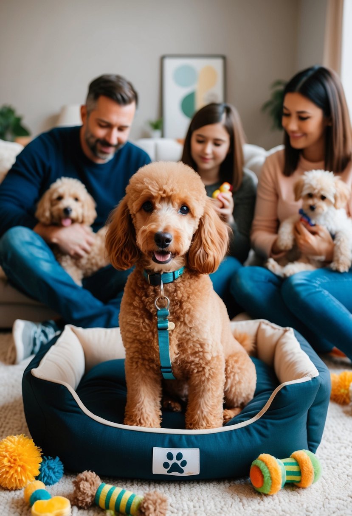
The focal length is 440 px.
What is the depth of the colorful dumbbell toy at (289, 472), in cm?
118.2
